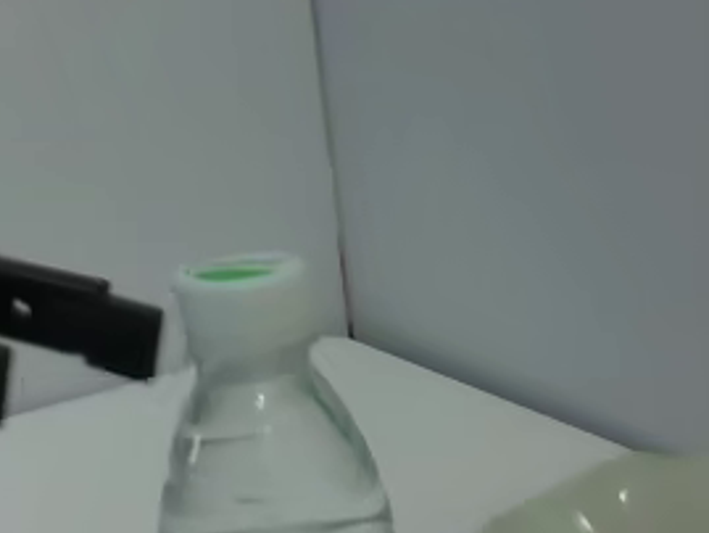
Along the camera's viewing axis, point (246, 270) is 0.37 m out.
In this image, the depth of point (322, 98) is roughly 0.91 m.
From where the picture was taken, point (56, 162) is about 0.84 m away.
